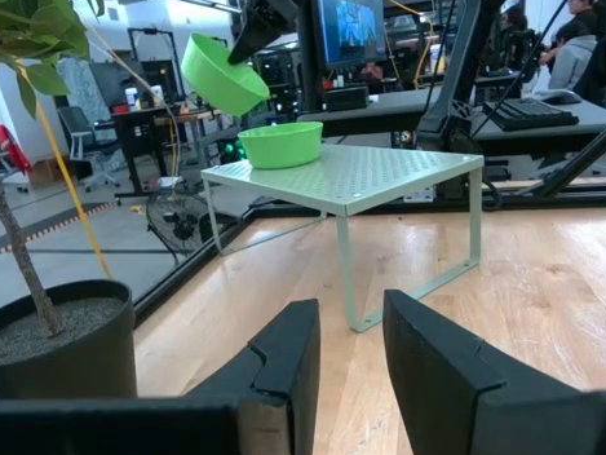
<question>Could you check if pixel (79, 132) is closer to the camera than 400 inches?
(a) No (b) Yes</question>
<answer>(b)</answer>
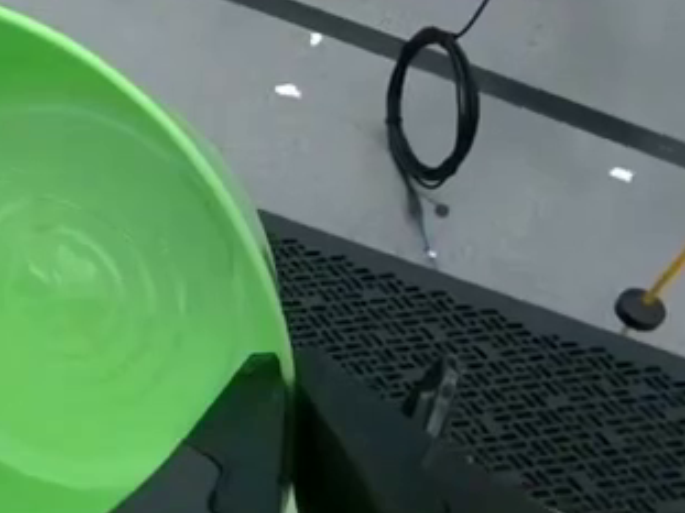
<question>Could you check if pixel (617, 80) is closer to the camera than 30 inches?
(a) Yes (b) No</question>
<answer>(b)</answer>
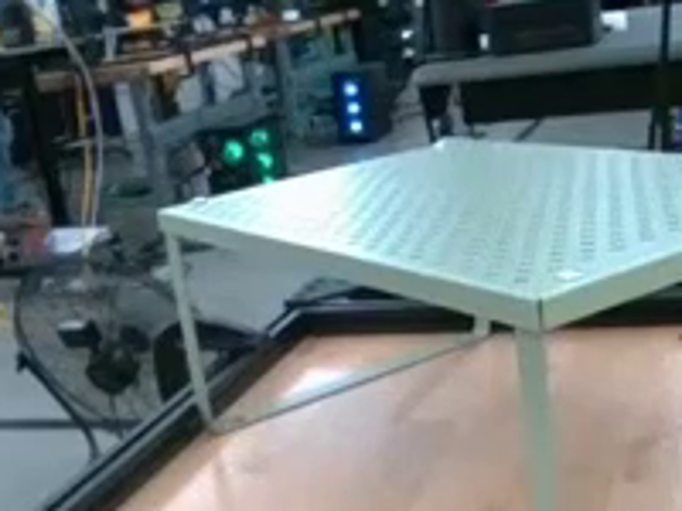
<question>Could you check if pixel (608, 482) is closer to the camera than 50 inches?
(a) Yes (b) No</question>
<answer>(a)</answer>
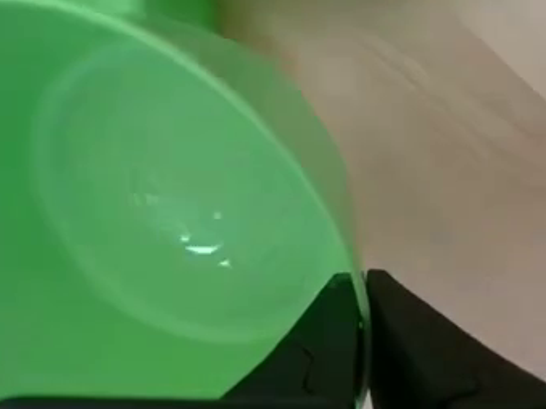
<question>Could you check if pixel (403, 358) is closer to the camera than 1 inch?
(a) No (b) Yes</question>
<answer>(a)</answer>
